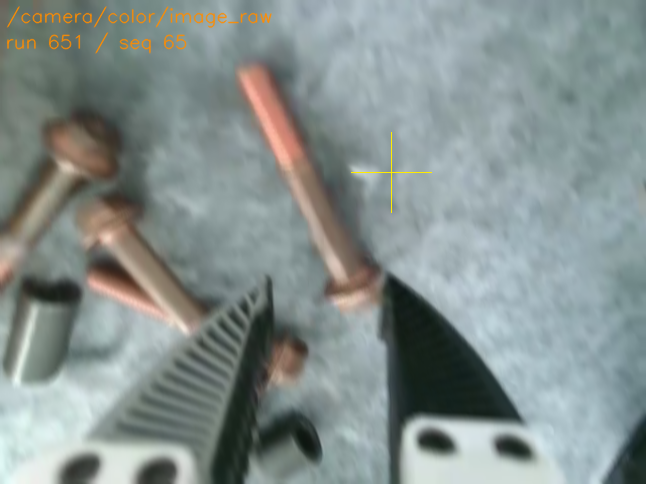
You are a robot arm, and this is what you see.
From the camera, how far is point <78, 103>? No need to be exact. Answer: I'd estimate 12 cm.
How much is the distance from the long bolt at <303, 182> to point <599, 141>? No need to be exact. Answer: It comes to 8 cm.
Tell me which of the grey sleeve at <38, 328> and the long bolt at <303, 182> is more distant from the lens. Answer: The grey sleeve.
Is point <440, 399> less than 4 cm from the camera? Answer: No.
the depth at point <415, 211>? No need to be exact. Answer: Estimated at 13 cm.
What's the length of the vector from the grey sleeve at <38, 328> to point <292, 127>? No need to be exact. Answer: About 10 cm, straight-line.
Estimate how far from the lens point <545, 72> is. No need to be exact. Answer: About 11 cm.
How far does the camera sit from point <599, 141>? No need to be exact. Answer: 12 cm from the camera.
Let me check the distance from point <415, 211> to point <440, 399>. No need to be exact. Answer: Straight line: 6 cm.
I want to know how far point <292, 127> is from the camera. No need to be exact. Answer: Depth: 12 cm.
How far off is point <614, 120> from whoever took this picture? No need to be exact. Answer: Approximately 12 cm.
